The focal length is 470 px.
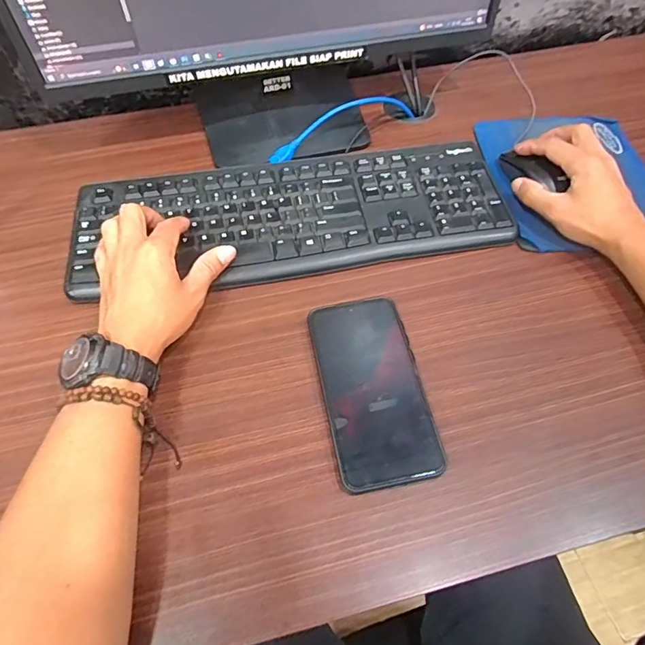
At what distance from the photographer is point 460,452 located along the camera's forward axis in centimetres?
36.6

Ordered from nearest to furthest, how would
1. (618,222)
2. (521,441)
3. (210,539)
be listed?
(210,539) → (521,441) → (618,222)

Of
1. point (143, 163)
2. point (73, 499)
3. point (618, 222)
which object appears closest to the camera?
point (73, 499)

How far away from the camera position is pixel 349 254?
17.92 inches

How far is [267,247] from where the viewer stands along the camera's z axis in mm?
454

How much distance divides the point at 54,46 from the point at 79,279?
0.227 meters

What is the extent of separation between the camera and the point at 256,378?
15.80 inches

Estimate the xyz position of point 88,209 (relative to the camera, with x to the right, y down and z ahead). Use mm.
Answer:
(-239, -115, 481)

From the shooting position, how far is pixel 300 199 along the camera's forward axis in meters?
0.488

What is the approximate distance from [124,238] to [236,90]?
0.312 m

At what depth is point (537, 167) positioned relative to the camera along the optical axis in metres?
0.485

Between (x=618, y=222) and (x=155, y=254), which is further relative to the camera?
(x=618, y=222)

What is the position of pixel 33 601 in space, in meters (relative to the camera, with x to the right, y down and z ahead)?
(-0.155, 0.150, 0.252)

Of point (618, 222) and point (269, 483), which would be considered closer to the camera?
point (269, 483)

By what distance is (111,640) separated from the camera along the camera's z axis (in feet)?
0.888

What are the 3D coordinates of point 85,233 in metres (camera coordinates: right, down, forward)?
(-0.233, -0.087, 0.463)

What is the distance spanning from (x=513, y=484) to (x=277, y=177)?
369mm

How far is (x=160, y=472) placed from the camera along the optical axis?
14.05 inches

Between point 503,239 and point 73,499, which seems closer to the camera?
point 73,499

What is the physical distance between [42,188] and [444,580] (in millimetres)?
563

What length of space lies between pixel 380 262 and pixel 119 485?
0.289 m

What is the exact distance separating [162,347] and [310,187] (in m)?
0.234

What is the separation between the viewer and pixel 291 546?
13.04 inches
